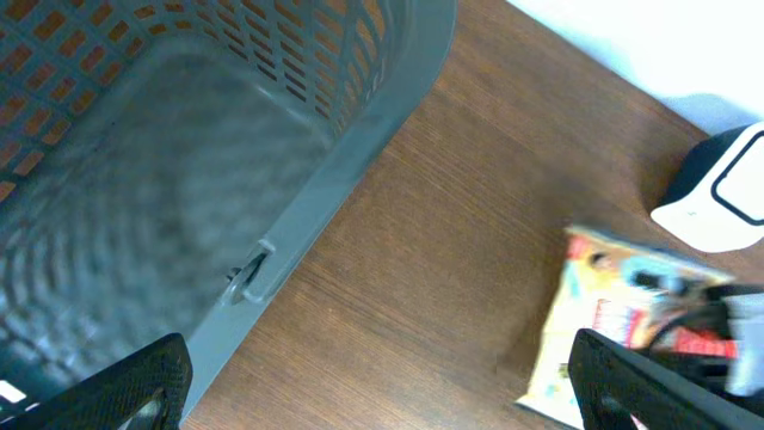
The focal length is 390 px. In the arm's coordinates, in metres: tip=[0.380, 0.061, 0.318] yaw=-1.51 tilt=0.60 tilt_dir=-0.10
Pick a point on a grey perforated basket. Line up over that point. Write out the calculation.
Grey perforated basket: at (203, 114)
Where the gripper would land: (349, 287)
Error right in the picture: about -0.154 m
Error up in the picture: about 0.174 m
Picture right, in the arm's axes = (cos(yaw), sin(yaw)) = (cos(-1.51), sin(-1.51)) = (0.061, -0.998)
Picture up, in the arm's axes = (-sin(yaw), cos(yaw)) = (0.998, 0.061)
Move = error right * picture right + error up * picture up = -0.154 * (0.061, -0.998) + 0.174 * (0.998, 0.061) = (0.164, 0.164) m
Goal = tip + move = (0.380, 0.061) + (0.164, 0.164) = (0.544, 0.225) m
Distance to move = sqrt(0.164^2 + 0.164^2) = 0.232 m
Lined up to begin with (within 0.02 m)? 0.232 >= 0.02, so no
